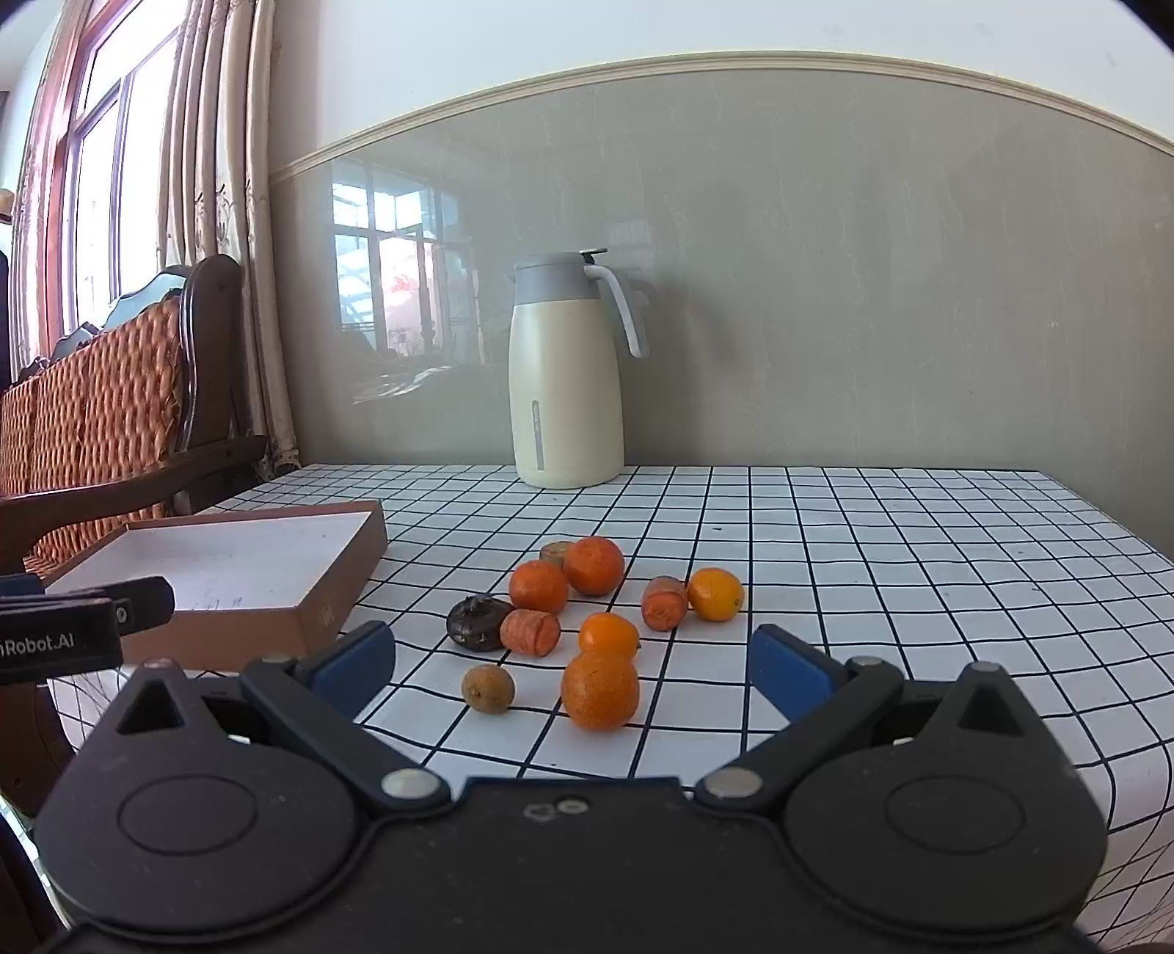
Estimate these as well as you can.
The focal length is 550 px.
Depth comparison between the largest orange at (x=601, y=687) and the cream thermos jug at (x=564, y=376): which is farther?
The cream thermos jug
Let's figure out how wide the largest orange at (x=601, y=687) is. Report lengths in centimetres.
~3.7 cm
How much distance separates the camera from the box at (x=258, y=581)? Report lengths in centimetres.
~42.2 cm
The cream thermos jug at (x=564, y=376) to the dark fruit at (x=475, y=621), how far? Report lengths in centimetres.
~35.2 cm
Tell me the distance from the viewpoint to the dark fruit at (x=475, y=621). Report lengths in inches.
~12.6 in
